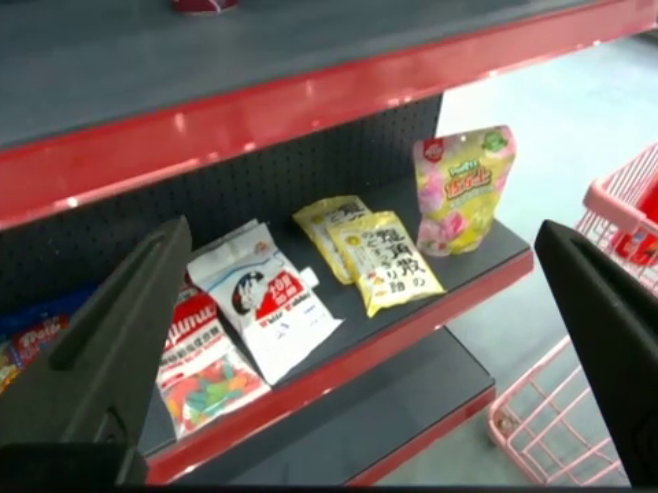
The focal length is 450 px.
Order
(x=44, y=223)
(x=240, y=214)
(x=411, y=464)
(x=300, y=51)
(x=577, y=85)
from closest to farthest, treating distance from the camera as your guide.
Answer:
(x=300, y=51)
(x=44, y=223)
(x=240, y=214)
(x=411, y=464)
(x=577, y=85)

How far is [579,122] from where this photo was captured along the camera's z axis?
2.201 meters

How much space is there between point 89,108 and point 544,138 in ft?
7.215

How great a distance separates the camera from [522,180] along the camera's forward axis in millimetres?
1869

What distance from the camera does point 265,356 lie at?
60.2 cm

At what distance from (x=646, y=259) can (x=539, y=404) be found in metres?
0.584

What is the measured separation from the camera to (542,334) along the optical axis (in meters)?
1.218

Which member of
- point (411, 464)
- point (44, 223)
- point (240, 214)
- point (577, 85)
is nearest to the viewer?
point (44, 223)

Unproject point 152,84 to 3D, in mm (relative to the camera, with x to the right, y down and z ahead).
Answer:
(-120, -110, 305)

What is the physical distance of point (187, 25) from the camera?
1.279ft

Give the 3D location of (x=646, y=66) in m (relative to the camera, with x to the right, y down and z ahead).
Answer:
(1.893, -1.076, 2.645)

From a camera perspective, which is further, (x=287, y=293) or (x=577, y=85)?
(x=577, y=85)

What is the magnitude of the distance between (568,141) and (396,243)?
174.7 centimetres

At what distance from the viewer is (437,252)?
75.5 cm

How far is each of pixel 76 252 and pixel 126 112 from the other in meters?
0.446

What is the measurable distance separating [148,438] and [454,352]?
29.36 inches

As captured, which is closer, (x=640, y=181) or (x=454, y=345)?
(x=640, y=181)

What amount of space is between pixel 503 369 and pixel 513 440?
0.194m

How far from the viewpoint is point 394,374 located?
1026 mm

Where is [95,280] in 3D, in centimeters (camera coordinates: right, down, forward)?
(-35.7, 5.2, 68.1)

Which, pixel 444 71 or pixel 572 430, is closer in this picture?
pixel 444 71

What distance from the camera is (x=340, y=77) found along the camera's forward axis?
328 mm

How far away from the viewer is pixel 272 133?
1.039 ft
